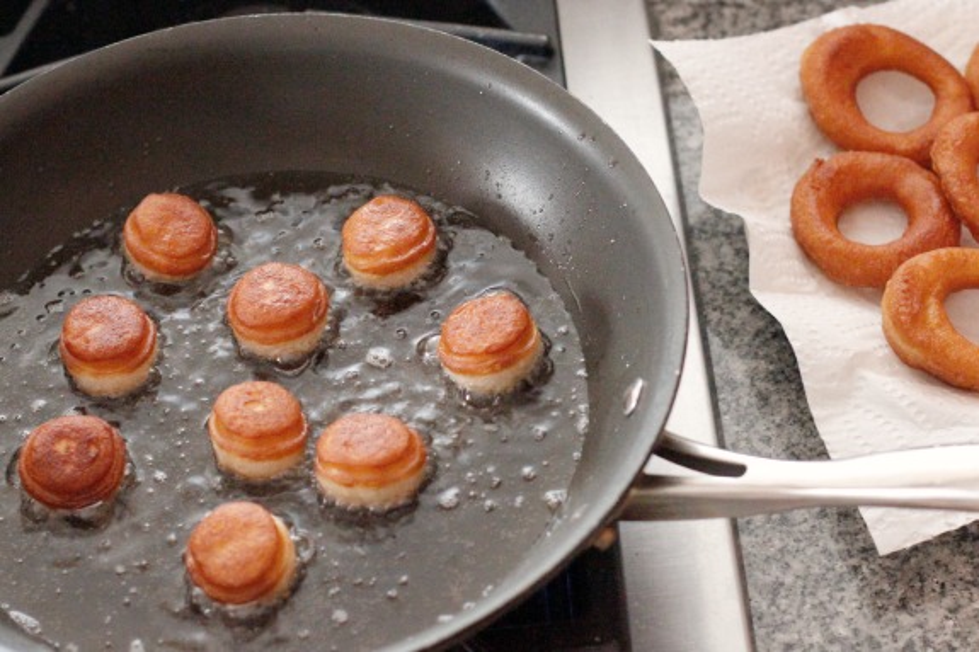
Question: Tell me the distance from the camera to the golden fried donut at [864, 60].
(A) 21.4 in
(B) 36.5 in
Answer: B

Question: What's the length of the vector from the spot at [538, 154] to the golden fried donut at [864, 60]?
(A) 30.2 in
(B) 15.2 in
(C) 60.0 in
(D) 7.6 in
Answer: D

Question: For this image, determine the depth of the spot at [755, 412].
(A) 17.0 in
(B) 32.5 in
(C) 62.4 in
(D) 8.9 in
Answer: B

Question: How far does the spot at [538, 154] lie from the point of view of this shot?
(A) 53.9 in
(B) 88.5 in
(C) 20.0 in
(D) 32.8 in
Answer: D

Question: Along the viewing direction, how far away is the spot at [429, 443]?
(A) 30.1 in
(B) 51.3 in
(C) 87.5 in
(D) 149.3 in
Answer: A

